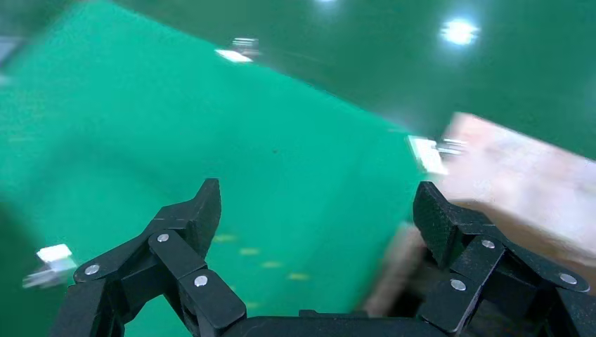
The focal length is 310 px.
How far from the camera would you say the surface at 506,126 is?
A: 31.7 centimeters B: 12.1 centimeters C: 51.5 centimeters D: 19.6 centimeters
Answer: C
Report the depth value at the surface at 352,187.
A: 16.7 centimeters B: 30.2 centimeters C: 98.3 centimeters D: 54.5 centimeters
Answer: D
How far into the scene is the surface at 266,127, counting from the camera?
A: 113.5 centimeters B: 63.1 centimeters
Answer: B
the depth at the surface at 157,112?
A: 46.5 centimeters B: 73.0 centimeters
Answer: B
